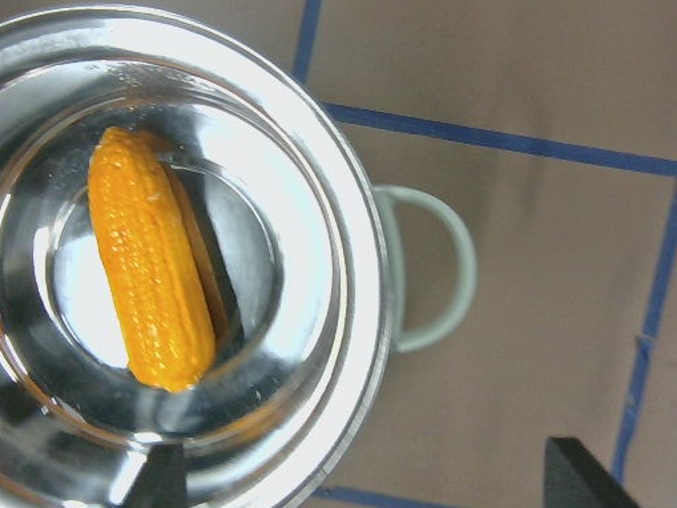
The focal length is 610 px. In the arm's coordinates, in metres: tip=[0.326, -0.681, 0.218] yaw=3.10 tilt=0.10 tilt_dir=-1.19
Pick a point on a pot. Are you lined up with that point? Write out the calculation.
Pot: at (354, 259)
Spot straight below the gripper: (355, 376)
Gap right in the picture ≈ 0.001 m
Gap up in the picture ≈ 0.048 m
Picture right, in the arm's axes = (cos(yaw), sin(yaw)) = (cos(3.10), sin(3.10)) = (-0.999, 0.042)
Picture up, in the arm's axes = (-sin(yaw), cos(yaw)) = (-0.042, -0.999)
Move = gap right · picture right + gap up · picture up = 0.001 · (-0.999, 0.042) + 0.048 · (-0.042, -0.999) = (-0.003, -0.048) m
Goal = tip + move = (0.326, -0.681) + (-0.003, -0.048) = (0.323, -0.729) m
Distance to move = √((-0.003)² + (-0.048)²) = 0.048 m
Lined up (within 0.02 m)? 0.048 ≥ 0.02, so no
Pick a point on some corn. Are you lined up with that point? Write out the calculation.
Corn: at (149, 262)
Spot straight below the gripper: (355, 376)
Gap right in the picture ≈ -0.099 m
Gap up in the picture ≈ 0.046 m
Picture right, in the arm's axes = (cos(yaw), sin(yaw)) = (cos(3.10), sin(3.10)) = (-0.999, 0.042)
Picture up, in the arm's axes = (-sin(yaw), cos(yaw)) = (-0.042, -0.999)
Move = gap right · picture right + gap up · picture up = -0.099 · (-0.999, 0.042) + 0.046 · (-0.042, -0.999) = (0.097, -0.050) m
Goal = tip + move = (0.326, -0.681) + (0.097, -0.050) = (0.423, -0.731) m
Distance to move = √(0.097² + (-0.050)²) = 0.109 m
Lined up (within 0.02 m)? 0.109 ≥ 0.02, so no
